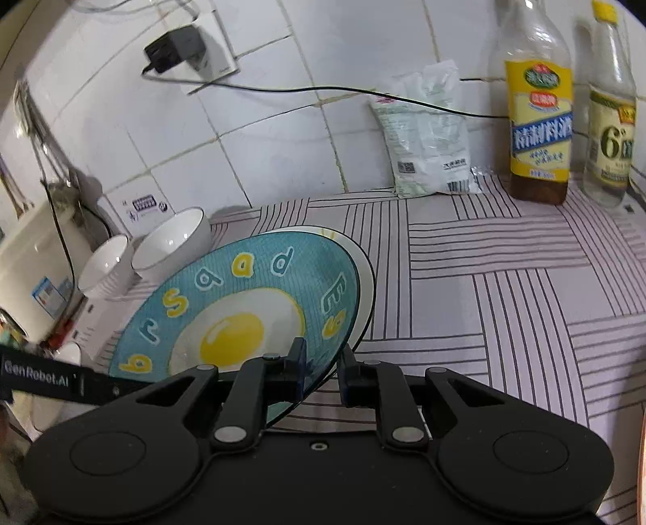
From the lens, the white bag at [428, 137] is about 27.0 centimeters away.
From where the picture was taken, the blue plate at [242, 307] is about 22.8 centimeters away.
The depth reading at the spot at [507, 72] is 19.4 centimeters.
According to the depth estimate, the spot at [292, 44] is 26.2 centimeters from the camera.
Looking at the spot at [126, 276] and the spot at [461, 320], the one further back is the spot at [126, 276].
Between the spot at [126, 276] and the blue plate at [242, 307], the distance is 28.3 centimeters.
